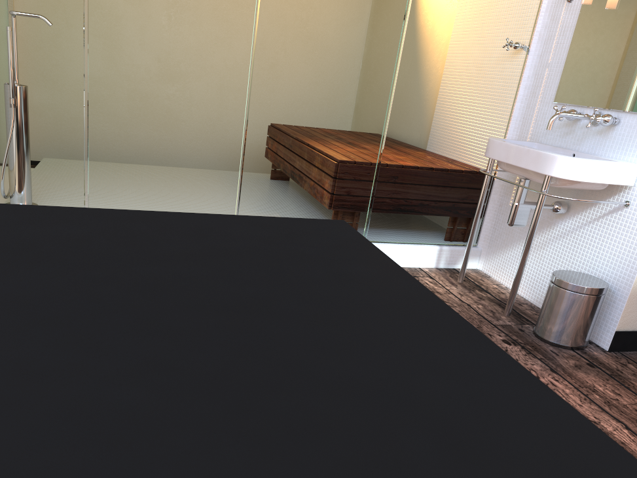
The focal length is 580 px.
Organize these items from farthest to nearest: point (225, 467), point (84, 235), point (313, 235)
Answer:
point (313, 235) → point (84, 235) → point (225, 467)

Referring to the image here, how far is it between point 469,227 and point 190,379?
3052mm

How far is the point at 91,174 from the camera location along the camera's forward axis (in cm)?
257

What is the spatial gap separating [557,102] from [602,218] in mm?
632

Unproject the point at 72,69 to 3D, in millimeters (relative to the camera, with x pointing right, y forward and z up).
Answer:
(-1017, 2427, 698)

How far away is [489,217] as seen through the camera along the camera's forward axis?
322cm

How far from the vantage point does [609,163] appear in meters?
2.24

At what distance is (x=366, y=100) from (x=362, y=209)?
542 mm

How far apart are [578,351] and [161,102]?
2.05m

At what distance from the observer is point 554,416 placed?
1.05ft

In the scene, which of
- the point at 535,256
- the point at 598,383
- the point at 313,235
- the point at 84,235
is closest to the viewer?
the point at 84,235

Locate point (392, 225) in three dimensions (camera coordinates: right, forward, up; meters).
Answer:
(0.39, 3.08, 0.07)

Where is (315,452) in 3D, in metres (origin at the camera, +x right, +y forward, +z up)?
(0.00, 0.26, -0.10)

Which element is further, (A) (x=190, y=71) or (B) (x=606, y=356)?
(A) (x=190, y=71)

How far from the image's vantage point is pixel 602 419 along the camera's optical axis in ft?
6.10

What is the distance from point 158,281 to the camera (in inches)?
17.3

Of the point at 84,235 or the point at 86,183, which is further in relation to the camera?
the point at 86,183

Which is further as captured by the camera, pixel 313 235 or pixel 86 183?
pixel 86 183

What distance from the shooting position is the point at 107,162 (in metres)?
2.57

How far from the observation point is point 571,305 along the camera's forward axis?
2305 millimetres

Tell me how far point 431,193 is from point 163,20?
5.06 ft

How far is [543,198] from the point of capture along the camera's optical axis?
2.36m

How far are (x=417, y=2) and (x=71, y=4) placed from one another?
1.51m
